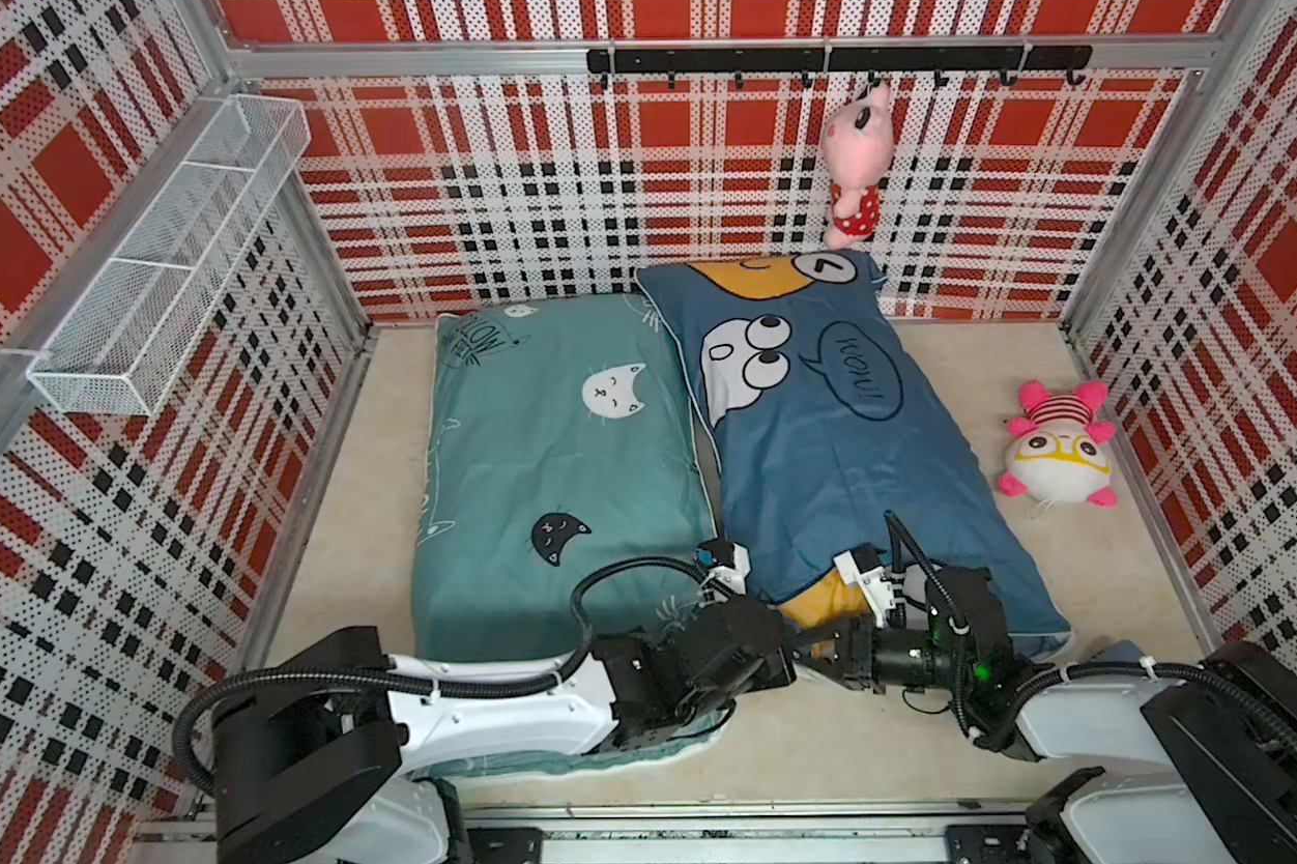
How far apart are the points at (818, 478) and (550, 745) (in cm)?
45.2
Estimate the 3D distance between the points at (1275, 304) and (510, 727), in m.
0.918
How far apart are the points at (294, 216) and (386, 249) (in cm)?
13.7
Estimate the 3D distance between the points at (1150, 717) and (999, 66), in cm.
73.7
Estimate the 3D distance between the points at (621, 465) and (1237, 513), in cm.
75.2
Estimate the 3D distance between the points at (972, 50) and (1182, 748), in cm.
77.0
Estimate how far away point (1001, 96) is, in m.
0.982
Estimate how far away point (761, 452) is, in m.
0.920
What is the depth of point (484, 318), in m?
1.147
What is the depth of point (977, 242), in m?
1.179
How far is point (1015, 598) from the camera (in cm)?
87.7
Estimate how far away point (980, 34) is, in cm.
91.4
